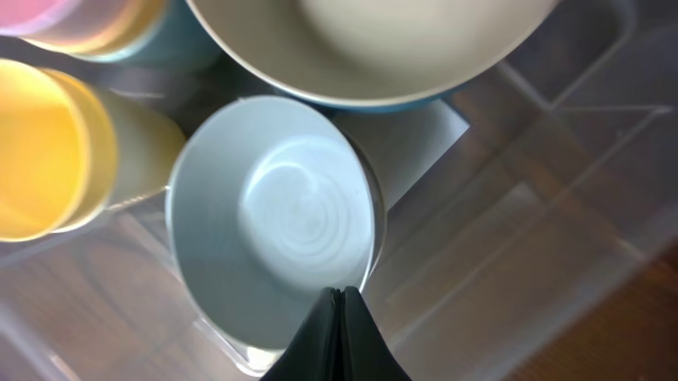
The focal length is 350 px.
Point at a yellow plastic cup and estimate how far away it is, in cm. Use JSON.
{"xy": [57, 152], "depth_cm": 15.7}
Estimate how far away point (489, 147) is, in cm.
22.6
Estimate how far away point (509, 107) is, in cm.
22.1
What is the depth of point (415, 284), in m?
0.240
